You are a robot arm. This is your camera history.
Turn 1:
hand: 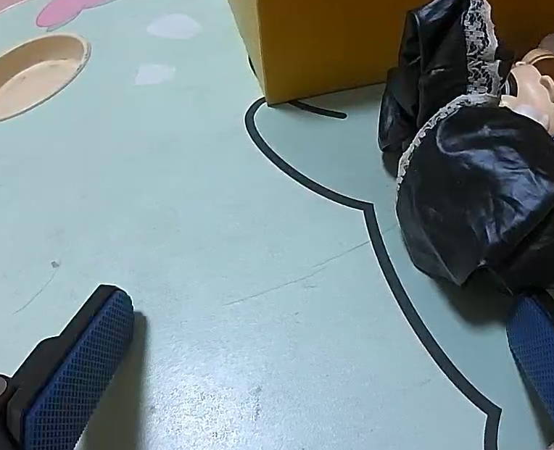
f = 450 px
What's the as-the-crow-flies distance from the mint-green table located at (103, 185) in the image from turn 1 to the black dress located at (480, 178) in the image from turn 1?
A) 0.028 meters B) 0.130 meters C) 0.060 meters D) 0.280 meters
B
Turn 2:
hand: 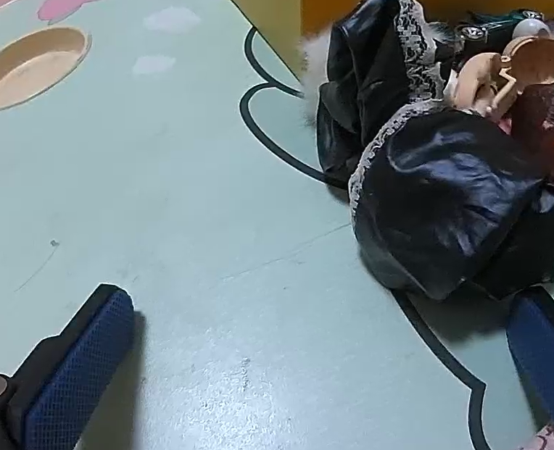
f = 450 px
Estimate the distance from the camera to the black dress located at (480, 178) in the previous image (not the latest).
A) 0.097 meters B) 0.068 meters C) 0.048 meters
A
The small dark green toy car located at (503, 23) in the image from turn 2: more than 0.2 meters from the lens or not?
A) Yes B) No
B
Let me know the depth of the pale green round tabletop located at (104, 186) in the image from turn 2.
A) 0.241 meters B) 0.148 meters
B
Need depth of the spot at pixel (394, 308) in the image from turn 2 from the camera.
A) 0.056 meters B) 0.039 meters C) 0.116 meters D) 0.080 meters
C
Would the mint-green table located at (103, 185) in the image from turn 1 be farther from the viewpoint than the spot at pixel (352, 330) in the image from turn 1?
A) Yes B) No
A
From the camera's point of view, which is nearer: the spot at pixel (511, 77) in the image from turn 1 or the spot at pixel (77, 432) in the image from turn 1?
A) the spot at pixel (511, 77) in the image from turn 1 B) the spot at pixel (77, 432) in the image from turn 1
B
